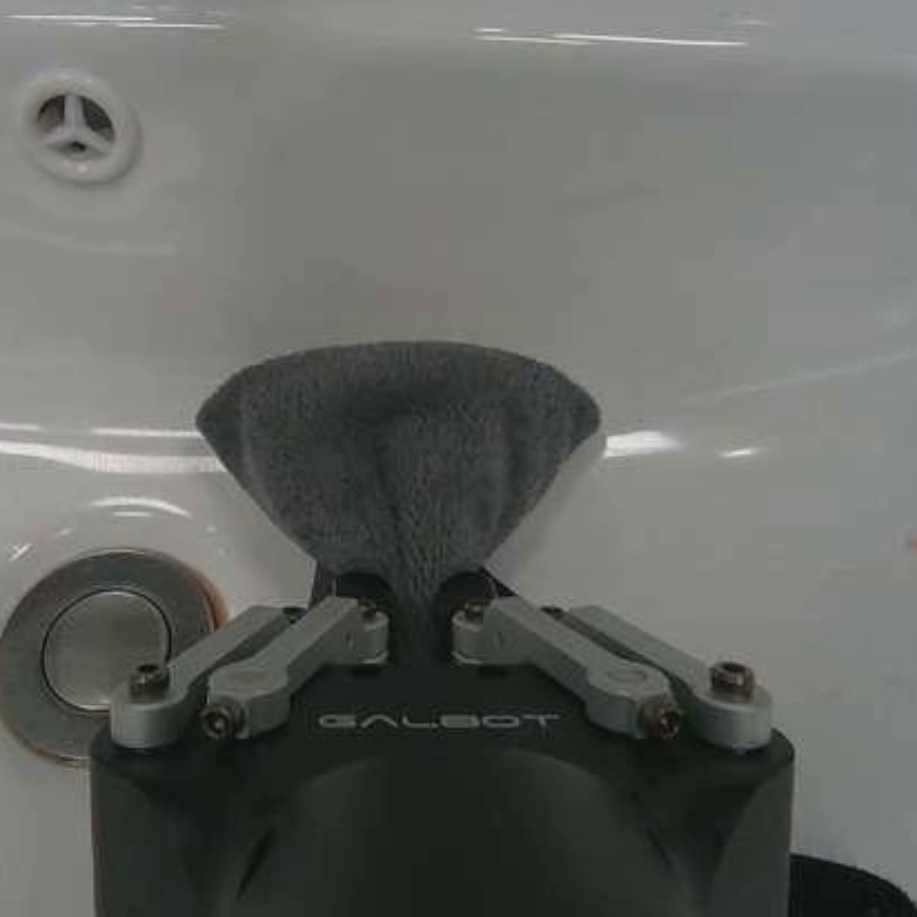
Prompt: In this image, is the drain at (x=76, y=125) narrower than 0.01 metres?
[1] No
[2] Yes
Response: 1

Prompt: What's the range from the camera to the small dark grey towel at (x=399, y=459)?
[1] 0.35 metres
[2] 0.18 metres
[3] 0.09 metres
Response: 2

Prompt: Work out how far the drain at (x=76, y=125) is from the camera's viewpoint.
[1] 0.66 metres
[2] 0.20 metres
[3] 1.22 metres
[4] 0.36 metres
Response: 2

